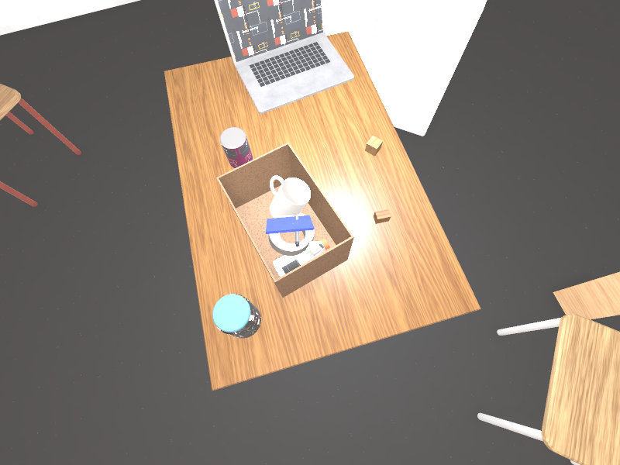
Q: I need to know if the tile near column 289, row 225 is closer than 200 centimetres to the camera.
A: yes
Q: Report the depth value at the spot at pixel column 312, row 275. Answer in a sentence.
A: I'd say 81.1 centimetres.
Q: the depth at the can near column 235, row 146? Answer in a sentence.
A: That's 89.2 centimetres.
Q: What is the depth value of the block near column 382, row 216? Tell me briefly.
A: 88.7 centimetres or so.
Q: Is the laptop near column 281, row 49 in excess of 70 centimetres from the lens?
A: yes
